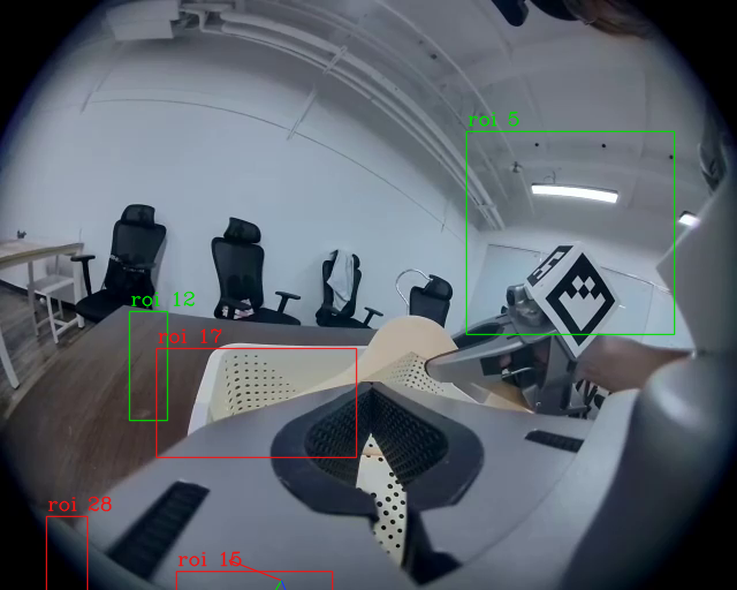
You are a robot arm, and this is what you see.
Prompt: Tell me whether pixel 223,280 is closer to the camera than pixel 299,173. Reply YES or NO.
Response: YES

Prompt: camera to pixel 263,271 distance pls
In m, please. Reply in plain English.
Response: I'd estimate 1.5 m.

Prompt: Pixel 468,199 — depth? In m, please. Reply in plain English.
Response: Somewhere near 2.8 m.

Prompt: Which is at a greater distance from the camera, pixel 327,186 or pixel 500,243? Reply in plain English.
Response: Pixel 500,243 sits farther back.

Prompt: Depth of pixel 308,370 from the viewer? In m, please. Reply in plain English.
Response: Roughly 0.2 m.

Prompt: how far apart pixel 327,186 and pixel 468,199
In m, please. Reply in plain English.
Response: Straight line: 2.8 m.

